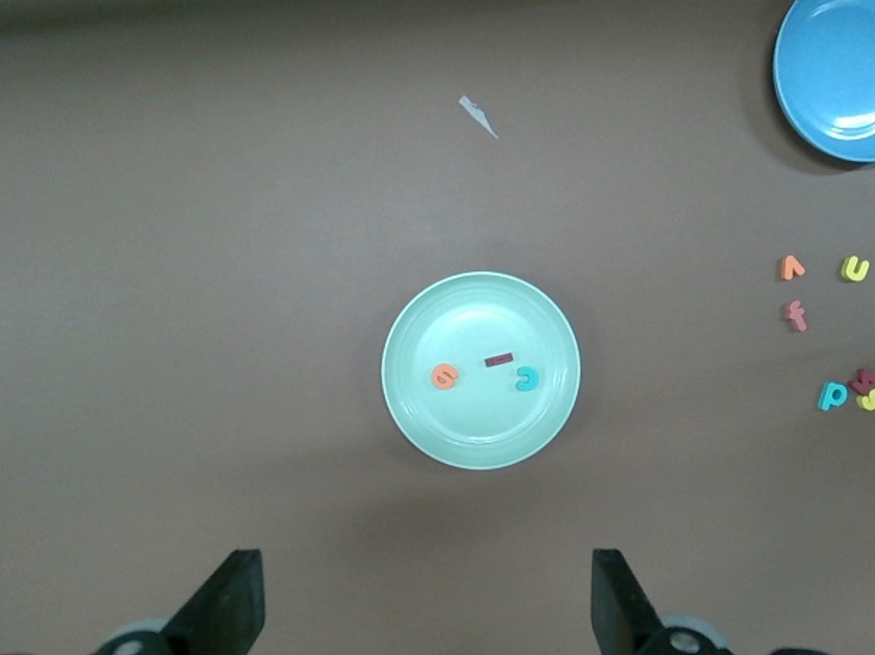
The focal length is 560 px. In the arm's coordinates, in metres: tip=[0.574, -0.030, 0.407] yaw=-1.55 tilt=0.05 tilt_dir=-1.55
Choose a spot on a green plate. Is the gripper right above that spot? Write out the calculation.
Green plate: at (486, 420)
Going straight down, the gripper lands at: (433, 377)
Offset right in the picture ≈ 0.053 m
Offset up in the picture ≈ -0.046 m
Picture right, in the arm's axes = (cos(yaw), sin(yaw)) = (cos(-1.55), sin(-1.55)) = (0.021, -1.000)
Picture up, in the arm's axes = (-sin(yaw), cos(yaw)) = (1.000, 0.021)
Move = offset right · picture right + offset up · picture up = 0.053 · (0.021, -1.000) + (-0.046) · (1.000, 0.021) = (-0.045, -0.054) m
Target = tip + move = (0.574, -0.030) + (-0.045, -0.054) = (0.529, -0.084) m
Length of the move = √((-0.045)² + (-0.054)²) = 0.070 m
Lined up (within 0.02 m)? 0.070 ≥ 0.02, so no
